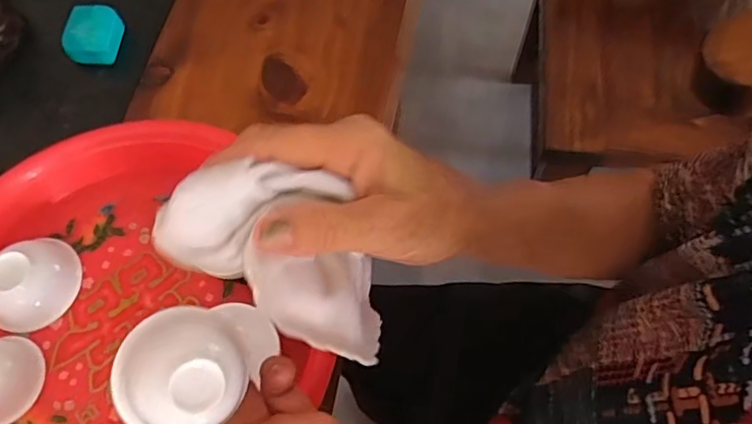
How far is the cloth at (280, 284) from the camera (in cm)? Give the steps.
Edge pixels: (158, 209), (378, 352)
Physical span: about 11.4 cm
Span in the image = sqrt((378 - 158)^2 + (352 - 209)^2) = 262 px
Focal length: about 570 px
Depth = focal length * physical span / span in the image = 570 * 11.4 / 262 = 24.8 cm
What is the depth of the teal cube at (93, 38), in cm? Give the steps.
Edge pixels: (61, 34), (124, 34)
Physical span: about 4.9 cm
Span in the image = 124 - 61 = 63 px
Depth = focal length * physical span / span in the image = 570 * 4.9 / 63 = 44.3 cm
